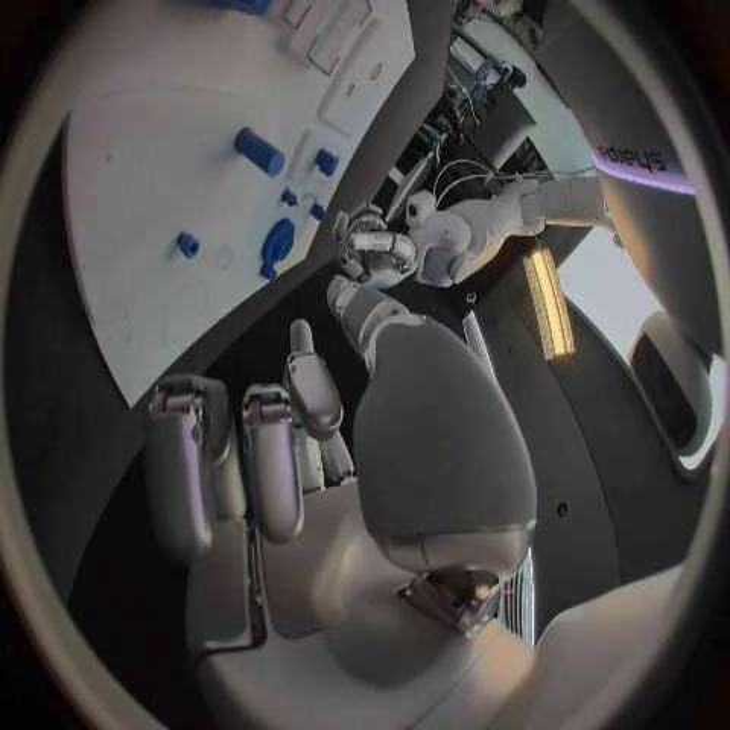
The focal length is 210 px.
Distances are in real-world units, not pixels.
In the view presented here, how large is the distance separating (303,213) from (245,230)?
0.436 feet

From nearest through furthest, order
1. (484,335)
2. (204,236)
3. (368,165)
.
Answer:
(204,236) → (368,165) → (484,335)

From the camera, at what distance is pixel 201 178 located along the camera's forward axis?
93 millimetres

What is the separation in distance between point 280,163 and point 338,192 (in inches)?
11.91

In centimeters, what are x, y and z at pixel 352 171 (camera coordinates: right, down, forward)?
(-1.3, -30.8, 33.8)

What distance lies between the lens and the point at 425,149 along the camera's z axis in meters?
1.158

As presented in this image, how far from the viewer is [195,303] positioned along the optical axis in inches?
6.97

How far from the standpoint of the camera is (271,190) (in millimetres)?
185

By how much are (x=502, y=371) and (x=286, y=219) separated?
6.673 feet

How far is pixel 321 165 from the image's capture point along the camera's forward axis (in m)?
0.210

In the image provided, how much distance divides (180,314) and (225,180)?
0.116m

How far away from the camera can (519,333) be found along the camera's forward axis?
1.637 metres

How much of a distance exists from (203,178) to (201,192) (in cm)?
1.0

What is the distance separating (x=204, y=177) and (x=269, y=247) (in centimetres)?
15.3

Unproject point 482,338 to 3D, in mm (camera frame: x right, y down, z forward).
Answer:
(1440, -253, 2133)

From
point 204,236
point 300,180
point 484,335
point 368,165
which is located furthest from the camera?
point 484,335

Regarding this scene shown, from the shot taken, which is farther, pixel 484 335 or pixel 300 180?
pixel 484 335

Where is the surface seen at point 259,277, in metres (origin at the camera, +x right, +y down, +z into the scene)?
(-0.157, -0.112, 0.292)

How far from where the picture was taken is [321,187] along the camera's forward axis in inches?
11.23

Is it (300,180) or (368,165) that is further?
(368,165)

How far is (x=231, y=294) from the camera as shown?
0.244m

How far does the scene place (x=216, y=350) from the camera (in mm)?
300
